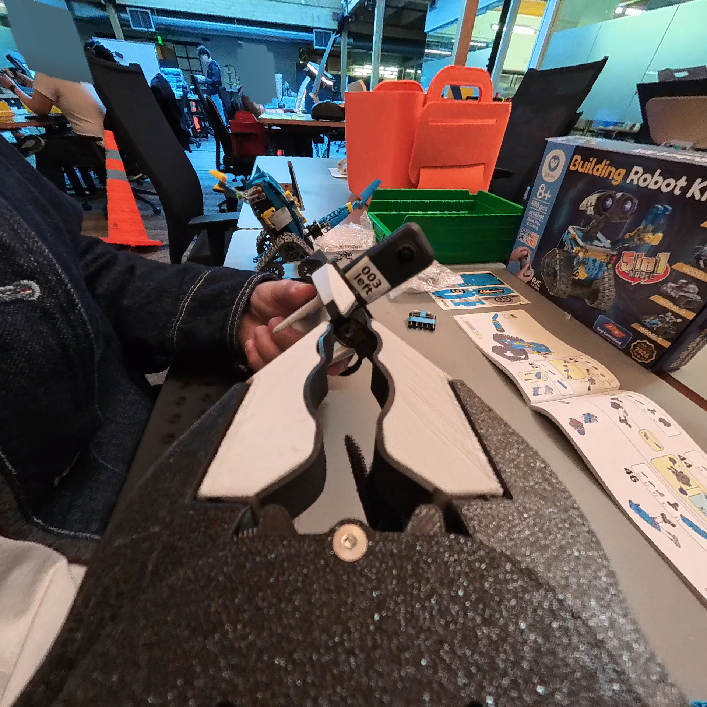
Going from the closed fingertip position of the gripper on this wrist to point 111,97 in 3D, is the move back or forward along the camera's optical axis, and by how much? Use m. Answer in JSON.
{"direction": "forward", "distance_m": 0.679}

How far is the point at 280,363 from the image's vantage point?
0.336 feet

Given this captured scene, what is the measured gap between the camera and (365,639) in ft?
0.14

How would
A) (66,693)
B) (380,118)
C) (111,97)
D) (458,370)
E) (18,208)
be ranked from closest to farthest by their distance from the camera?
(66,693) → (18,208) → (458,370) → (380,118) → (111,97)

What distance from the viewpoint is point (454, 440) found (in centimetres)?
7.5

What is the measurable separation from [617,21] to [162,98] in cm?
524.7

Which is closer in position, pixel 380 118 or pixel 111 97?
pixel 380 118

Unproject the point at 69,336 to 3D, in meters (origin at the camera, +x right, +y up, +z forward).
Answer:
(-0.206, 0.012, 0.216)

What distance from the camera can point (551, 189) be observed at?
1.588 feet

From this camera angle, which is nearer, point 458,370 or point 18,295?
point 18,295

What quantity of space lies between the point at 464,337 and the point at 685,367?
29.5 cm

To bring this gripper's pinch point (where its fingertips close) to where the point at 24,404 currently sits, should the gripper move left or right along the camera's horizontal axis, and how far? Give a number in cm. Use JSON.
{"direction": "left", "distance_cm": 20.7}

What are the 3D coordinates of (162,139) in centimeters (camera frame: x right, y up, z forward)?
(-68.5, 76.7, 106.4)

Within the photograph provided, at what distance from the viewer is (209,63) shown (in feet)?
11.80

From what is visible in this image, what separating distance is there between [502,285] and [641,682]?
0.61m

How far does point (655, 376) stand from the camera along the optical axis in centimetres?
38.4

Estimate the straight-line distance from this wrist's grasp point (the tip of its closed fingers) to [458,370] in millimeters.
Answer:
261

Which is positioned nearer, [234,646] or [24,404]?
[234,646]

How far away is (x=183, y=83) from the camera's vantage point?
4.56 meters

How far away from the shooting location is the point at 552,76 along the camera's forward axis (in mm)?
1074

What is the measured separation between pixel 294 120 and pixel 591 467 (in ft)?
9.39

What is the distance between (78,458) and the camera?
23.7 cm

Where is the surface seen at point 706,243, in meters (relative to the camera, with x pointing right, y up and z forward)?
(0.374, 0.116, 0.314)

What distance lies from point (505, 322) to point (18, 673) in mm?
560

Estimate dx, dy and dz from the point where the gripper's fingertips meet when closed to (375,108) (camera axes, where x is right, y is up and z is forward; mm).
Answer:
(54, 572, 558)

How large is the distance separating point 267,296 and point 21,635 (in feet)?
0.85

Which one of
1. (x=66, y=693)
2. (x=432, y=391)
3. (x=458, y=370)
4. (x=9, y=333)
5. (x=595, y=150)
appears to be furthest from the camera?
(x=595, y=150)
